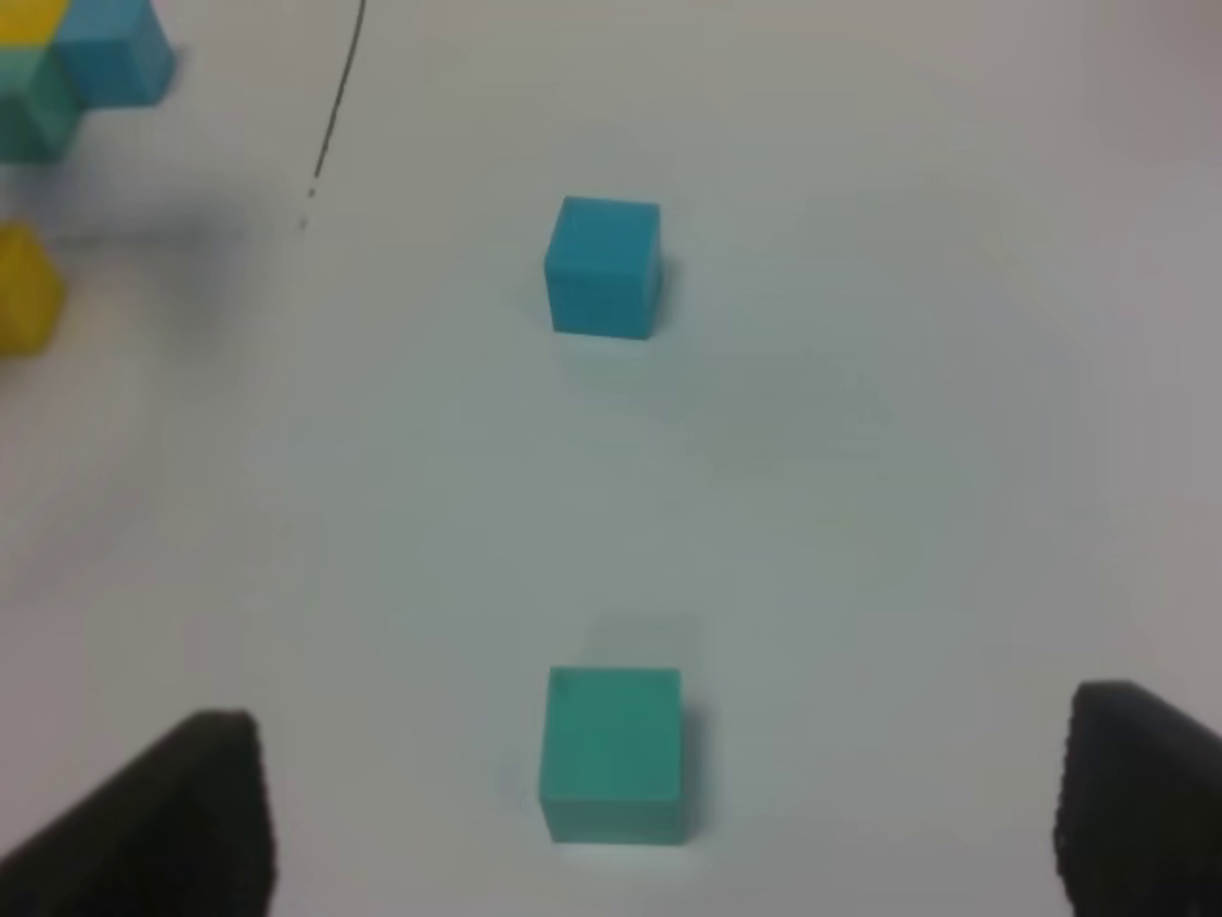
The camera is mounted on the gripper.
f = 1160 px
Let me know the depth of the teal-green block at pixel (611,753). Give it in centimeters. 31.3
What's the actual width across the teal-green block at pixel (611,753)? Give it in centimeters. 3.8
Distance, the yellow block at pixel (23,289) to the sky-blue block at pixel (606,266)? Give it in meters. 0.220
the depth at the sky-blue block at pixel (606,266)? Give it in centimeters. 42.6
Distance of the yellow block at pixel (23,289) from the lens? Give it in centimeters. 44.3
